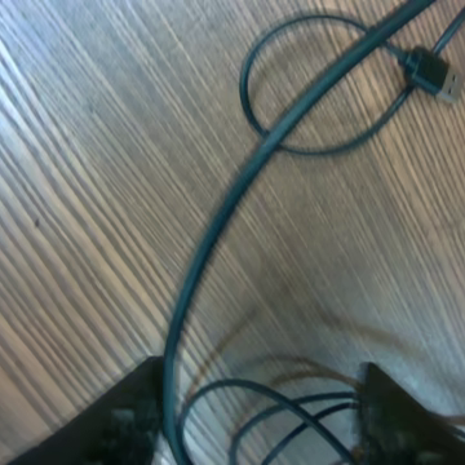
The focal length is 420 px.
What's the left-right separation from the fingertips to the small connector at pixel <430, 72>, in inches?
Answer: Probably 2.9 inches right.
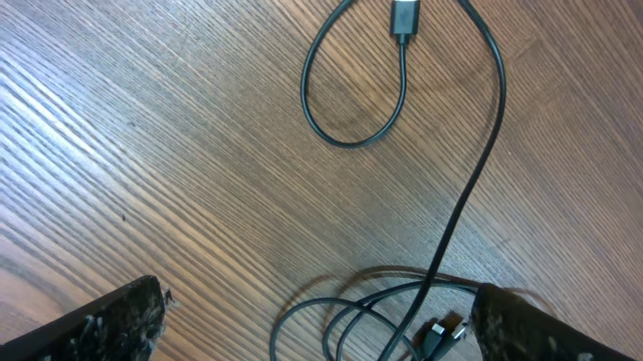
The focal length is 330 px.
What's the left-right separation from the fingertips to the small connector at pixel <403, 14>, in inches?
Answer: Probably 1.8 inches right.
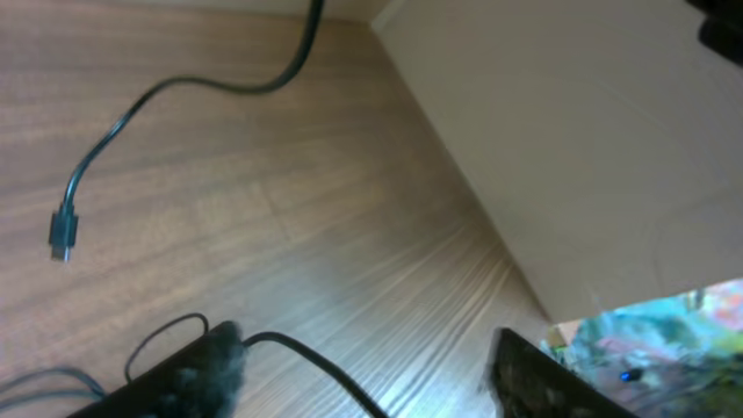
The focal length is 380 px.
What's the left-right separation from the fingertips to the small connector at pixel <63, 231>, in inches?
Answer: Probably 11.3 inches left.
